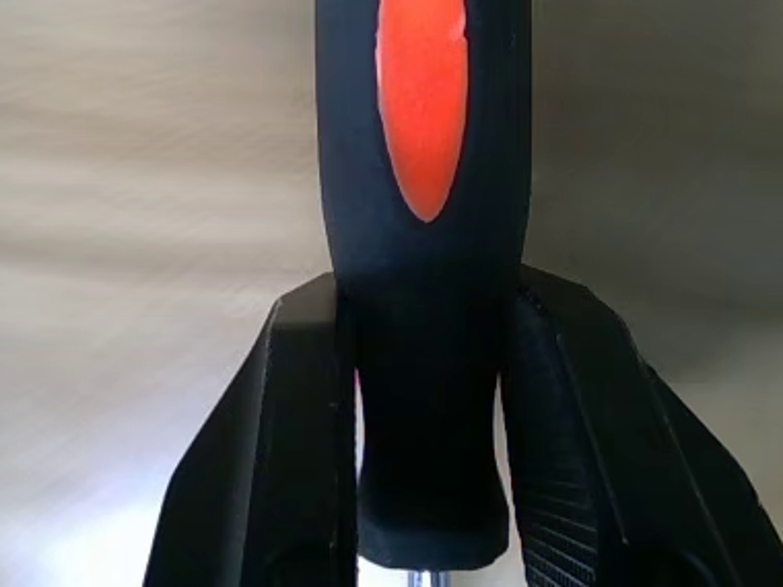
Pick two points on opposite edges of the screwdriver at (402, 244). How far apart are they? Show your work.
Physical span ≈ 2.1 cm
Opposite edges: (330, 244), (522, 244)
Span in the image = 522 - 330 = 192 px
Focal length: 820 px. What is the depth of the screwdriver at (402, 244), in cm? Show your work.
Distance from the camera = focal length · physical span / span in the image = 820 · 2.1 / 192 = 9.0 cm
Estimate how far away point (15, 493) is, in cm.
13.0
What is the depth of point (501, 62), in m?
0.083
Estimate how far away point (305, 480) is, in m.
0.064
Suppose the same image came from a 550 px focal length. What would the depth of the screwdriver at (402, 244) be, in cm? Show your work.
Distance from the camera = focal length · physical span / span in the image = 550 · 2.1 / 192 = 6.0 cm
